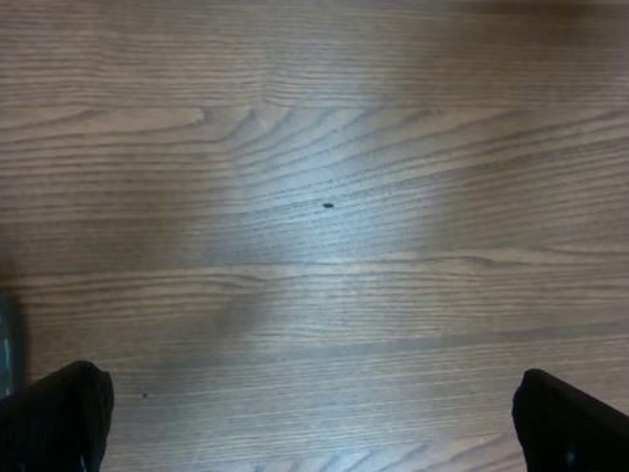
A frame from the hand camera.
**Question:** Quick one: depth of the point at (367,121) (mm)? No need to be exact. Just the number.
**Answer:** 348

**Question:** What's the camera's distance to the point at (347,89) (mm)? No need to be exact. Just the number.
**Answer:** 345

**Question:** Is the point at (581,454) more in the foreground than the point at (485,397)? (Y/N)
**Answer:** Y

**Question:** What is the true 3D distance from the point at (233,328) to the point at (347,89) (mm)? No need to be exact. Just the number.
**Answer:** 211

